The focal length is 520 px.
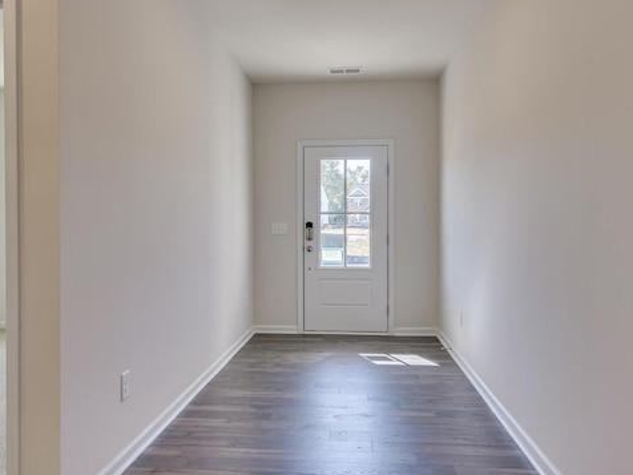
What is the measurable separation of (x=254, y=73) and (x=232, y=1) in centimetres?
171

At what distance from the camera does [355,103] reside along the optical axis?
218 inches

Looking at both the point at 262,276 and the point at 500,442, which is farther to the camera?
the point at 262,276

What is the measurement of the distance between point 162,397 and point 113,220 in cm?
115

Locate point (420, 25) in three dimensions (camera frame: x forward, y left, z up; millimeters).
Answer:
(3979, -792, 1617)

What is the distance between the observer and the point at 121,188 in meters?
2.30

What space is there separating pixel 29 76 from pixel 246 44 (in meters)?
2.74

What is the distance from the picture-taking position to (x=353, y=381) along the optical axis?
12.4 ft

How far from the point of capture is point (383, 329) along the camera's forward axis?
18.3 ft

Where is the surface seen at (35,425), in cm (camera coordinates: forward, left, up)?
(181, 101, -68)

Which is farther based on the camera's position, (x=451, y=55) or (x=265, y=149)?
(x=265, y=149)

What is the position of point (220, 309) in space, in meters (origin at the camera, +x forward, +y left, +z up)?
(4.15, 0.79, -0.58)

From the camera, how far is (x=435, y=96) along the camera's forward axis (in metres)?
5.50

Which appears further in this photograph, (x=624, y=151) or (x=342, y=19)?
(x=342, y=19)

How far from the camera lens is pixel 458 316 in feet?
14.7

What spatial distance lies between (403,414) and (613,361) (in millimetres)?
1573

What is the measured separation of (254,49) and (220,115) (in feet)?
2.39

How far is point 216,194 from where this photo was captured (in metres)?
4.01

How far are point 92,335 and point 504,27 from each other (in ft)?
9.06

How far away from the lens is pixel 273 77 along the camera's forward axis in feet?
17.4

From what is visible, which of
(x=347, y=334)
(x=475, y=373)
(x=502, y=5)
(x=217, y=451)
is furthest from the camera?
(x=347, y=334)

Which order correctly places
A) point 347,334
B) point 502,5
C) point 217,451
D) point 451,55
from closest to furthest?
point 217,451 < point 502,5 < point 451,55 < point 347,334

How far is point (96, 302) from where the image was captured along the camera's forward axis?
206cm
